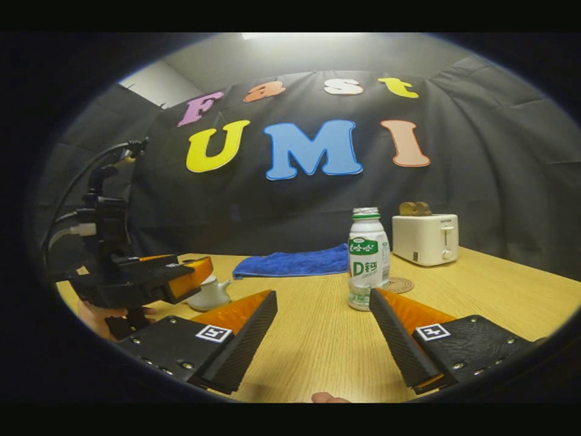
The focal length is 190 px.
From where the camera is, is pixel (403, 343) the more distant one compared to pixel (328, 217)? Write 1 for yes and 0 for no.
0
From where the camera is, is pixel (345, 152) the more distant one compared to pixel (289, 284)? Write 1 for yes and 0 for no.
1
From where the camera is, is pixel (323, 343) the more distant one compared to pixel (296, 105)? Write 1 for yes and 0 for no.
0
